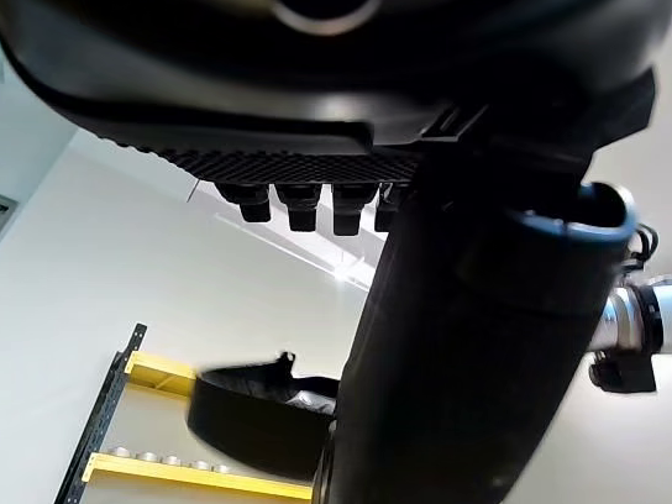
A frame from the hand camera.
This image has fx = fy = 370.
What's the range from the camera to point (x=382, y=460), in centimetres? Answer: 7.8 centimetres, roughly.
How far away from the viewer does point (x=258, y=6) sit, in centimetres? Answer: I'd estimate 4.5 centimetres.
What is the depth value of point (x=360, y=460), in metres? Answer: 0.081 metres.
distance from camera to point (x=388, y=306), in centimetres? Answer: Roughly 7.3 centimetres from the viewpoint.
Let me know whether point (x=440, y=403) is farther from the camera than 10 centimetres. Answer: No
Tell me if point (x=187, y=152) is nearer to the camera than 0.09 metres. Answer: Yes
